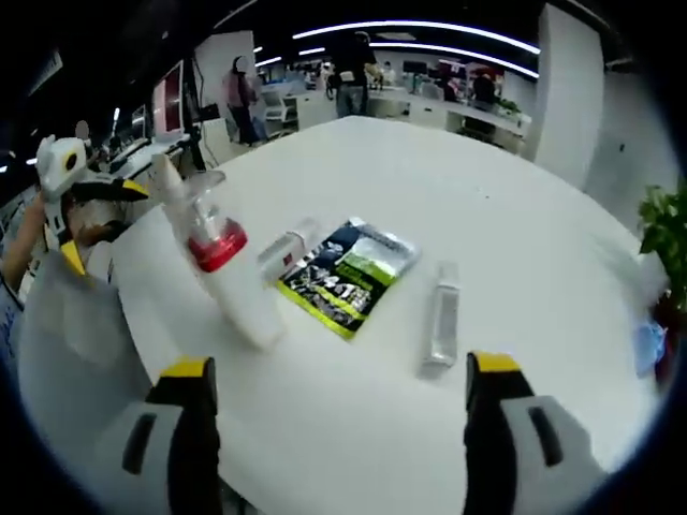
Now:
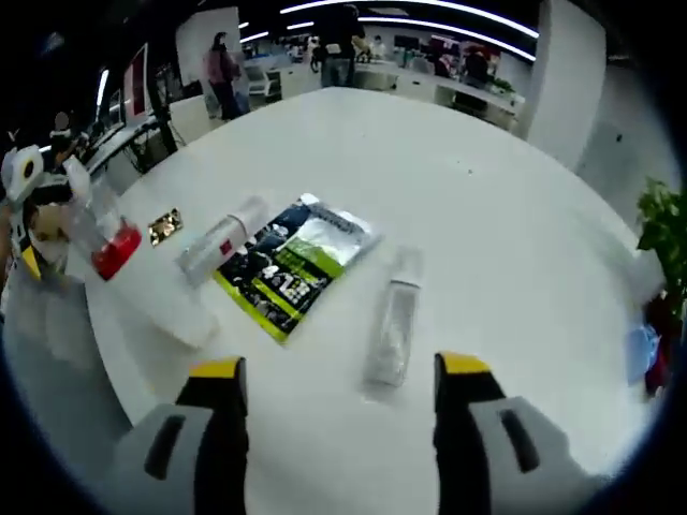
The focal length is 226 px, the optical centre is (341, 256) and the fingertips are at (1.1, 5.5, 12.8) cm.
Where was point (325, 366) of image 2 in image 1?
[387, 357]
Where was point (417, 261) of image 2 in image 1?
[454, 271]
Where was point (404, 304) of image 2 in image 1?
[451, 303]
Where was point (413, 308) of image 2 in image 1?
[458, 306]
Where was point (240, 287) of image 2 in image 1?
[305, 294]
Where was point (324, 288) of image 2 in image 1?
[381, 294]
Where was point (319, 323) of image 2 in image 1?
[379, 323]
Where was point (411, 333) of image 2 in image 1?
[458, 325]
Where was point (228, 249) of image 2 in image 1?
[288, 261]
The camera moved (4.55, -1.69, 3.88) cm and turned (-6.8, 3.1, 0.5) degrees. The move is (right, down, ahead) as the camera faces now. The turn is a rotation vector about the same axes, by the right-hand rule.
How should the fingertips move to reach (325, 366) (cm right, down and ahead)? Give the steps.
In image 1: (387, 357)
Lens distortion: too large to triangulate
Depth by eye ≈ 16.2 cm
Right of the camera ≈ -1.2 cm
Down from the camera ≈ 8.6 cm
Offset = (right, down, depth) − fingertips = (-1.2, 8.6, 16.2) − (1.1, 5.5, 12.8) = (-2.3, 3.1, 3.4) cm
Between the fingers? no
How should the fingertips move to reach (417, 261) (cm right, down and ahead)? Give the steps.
In image 1: (454, 271)
Lens distortion: too large to triangulate
Depth by eye ≈ 19.1 cm
Right of the camera ≈ 6.6 cm
Down from the camera ≈ 0.4 cm
Offset = (right, down, depth) − fingertips = (6.6, 0.4, 19.1) − (1.1, 5.5, 12.8) = (5.5, -5.1, 6.3) cm
Between the fingers? no
